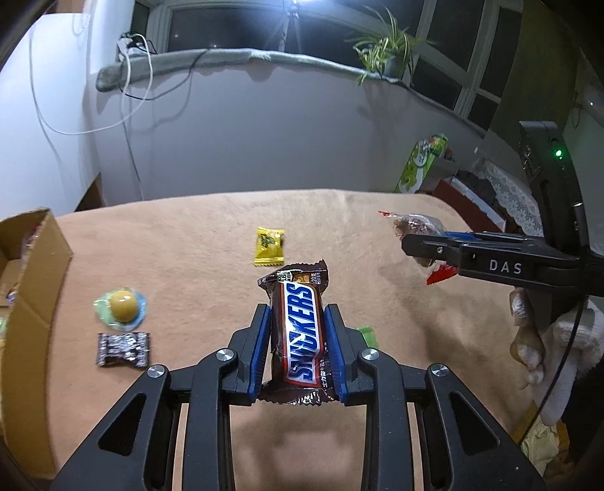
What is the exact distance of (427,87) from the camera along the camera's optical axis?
1.189 meters

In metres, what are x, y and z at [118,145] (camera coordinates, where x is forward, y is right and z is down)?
(0.460, -0.508, -0.302)

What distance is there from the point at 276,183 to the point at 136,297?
62.8 cm

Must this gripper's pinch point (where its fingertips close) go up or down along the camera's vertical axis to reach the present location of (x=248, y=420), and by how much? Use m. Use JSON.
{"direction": "down", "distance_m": 0.077}

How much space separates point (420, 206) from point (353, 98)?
435 mm

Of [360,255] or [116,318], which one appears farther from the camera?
[360,255]

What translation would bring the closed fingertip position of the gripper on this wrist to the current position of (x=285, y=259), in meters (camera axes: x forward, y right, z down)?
(0.094, -0.012, -0.028)

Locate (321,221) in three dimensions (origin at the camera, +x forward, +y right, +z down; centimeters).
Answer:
(27.4, 2.8, -3.6)

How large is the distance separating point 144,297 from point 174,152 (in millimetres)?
546

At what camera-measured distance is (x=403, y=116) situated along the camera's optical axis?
64.5 cm

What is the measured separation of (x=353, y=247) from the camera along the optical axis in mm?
255

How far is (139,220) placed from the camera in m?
0.220

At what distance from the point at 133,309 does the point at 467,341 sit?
1.061 feet

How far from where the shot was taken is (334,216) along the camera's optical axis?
28.5 centimetres

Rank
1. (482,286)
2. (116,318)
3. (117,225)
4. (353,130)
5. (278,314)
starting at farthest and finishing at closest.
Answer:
(353,130), (482,286), (117,225), (116,318), (278,314)

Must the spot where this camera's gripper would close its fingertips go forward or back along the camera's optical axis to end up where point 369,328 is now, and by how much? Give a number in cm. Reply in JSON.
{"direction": "forward", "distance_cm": 5.7}

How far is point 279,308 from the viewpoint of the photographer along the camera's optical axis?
10.9 centimetres

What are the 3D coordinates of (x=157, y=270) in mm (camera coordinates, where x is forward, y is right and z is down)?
(185, -129, 18)

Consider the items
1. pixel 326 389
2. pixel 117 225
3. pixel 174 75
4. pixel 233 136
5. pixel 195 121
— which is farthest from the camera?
pixel 233 136

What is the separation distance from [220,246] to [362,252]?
152 millimetres

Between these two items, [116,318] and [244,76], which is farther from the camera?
[244,76]

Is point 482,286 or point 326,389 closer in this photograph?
point 326,389

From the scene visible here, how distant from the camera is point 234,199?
27.3cm

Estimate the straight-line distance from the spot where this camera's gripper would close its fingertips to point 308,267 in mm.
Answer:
27

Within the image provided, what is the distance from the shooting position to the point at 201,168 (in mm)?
612

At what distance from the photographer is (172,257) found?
199 mm

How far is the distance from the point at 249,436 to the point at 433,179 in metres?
0.926
